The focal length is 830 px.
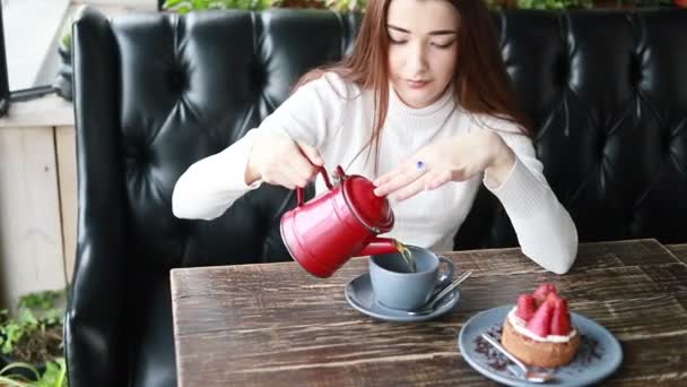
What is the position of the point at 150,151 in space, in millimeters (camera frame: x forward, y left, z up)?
(1673, 386, 85)

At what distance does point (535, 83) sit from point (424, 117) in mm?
367

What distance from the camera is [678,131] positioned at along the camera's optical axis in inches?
71.9

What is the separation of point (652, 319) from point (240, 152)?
2.11ft

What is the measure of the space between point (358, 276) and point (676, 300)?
1.45ft

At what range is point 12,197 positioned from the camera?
79.6 inches

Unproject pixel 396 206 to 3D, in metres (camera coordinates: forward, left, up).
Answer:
(1.50, -0.09, -0.02)

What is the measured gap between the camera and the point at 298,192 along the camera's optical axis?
1.07 m

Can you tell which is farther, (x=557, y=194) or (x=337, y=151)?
(x=557, y=194)

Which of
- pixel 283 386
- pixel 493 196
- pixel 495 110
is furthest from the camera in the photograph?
pixel 493 196

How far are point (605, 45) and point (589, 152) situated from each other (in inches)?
9.0

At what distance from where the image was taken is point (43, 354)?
2094 mm

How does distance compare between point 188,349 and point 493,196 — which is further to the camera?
point 493,196

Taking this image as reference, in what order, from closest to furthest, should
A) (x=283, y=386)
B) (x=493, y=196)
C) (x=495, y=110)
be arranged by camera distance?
(x=283, y=386) → (x=495, y=110) → (x=493, y=196)

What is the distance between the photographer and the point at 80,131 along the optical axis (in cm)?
158

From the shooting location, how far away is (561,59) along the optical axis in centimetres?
177

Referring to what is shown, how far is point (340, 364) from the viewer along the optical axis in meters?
0.96

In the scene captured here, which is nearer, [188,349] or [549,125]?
[188,349]

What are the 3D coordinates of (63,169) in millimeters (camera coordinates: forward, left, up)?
(2037, 683, 59)

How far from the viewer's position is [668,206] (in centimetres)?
187

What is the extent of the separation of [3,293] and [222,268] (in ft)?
3.68

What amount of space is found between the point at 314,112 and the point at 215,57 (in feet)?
0.96

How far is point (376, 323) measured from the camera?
41.9 inches
